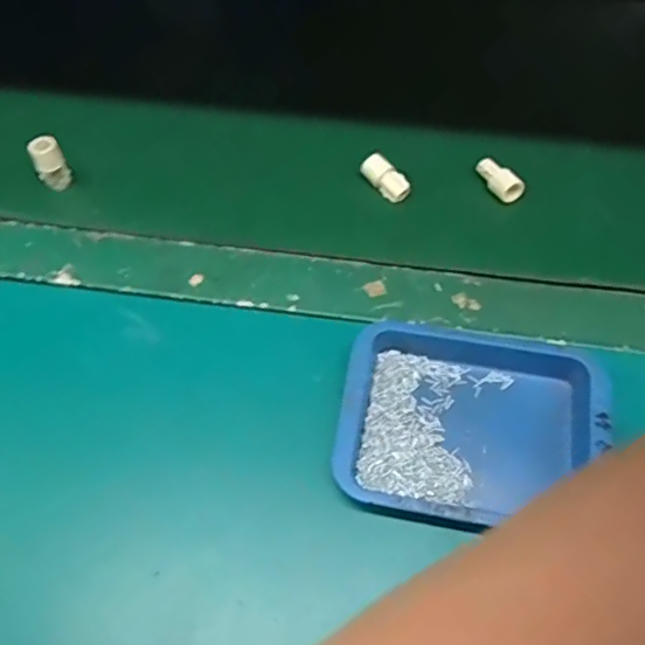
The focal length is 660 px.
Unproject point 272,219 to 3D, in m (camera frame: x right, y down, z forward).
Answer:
(-0.045, -0.094, 0.599)

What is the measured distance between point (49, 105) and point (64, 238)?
0.188 metres

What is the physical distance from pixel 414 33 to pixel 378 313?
0.367m

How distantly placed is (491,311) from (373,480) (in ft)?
0.494

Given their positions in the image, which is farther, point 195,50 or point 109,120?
point 195,50

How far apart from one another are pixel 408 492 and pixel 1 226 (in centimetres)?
35.8

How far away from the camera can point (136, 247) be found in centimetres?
48.6

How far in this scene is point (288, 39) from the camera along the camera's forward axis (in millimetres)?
745

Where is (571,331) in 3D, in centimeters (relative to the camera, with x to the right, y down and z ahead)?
(16.9, 0.6, 44.6)

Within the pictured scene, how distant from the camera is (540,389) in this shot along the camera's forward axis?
425mm

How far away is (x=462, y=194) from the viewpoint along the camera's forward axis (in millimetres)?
538

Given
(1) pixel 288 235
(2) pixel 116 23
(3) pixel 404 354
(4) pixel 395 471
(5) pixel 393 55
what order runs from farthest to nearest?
1. (2) pixel 116 23
2. (5) pixel 393 55
3. (1) pixel 288 235
4. (3) pixel 404 354
5. (4) pixel 395 471

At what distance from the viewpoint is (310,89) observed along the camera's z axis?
76.1 cm

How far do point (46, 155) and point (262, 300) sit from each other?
0.205 metres

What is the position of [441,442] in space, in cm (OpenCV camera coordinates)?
(7.3, 7.4, 40.7)

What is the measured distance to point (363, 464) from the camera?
393 millimetres

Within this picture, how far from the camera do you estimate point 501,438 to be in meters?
0.409

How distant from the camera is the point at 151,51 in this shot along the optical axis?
0.778 m

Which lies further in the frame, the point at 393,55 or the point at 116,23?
the point at 116,23

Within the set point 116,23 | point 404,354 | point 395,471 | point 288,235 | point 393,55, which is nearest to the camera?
point 395,471

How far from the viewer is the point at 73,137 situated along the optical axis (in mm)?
600

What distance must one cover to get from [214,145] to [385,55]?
231 mm

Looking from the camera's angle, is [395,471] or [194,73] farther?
[194,73]
